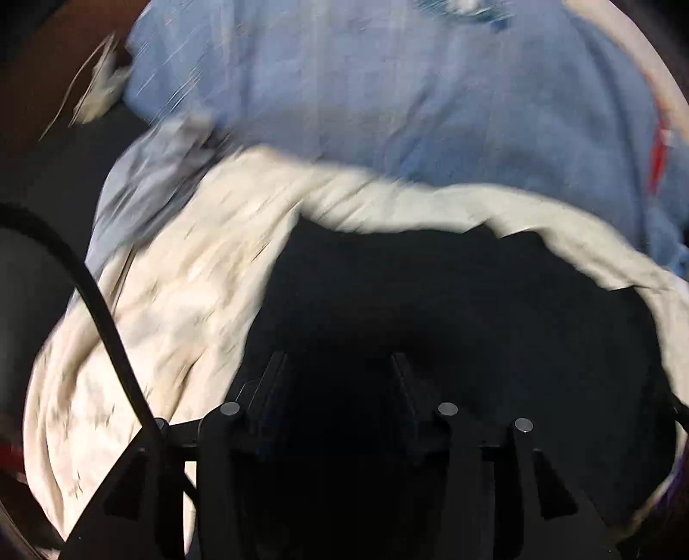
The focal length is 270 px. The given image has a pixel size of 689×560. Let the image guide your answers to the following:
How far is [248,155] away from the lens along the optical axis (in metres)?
0.298

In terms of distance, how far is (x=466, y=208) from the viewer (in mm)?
281

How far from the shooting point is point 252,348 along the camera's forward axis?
0.149 metres

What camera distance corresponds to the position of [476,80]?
0.743 ft

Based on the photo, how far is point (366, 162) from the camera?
0.316 metres

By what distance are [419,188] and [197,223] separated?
0.841 feet

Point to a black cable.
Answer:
[99, 310]

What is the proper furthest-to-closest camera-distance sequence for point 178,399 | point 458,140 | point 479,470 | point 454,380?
point 458,140 → point 454,380 → point 178,399 → point 479,470

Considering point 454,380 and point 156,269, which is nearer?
point 454,380

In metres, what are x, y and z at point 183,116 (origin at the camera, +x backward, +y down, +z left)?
(-0.243, -0.221, 0.200)

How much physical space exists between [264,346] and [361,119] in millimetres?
284

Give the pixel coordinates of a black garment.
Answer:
(452, 302)

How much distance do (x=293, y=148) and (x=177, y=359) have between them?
0.286 metres

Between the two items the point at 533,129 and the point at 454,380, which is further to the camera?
the point at 533,129

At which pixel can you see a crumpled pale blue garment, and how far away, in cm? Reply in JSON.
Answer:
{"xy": [147, 181], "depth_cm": 21.1}

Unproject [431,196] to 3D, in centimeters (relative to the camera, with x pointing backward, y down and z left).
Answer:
(-29.4, -11.1, -11.0)

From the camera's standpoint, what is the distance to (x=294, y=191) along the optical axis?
25.7 centimetres

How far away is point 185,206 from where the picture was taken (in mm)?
235

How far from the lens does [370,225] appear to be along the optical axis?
0.238 metres

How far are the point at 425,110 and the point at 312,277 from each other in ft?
0.848
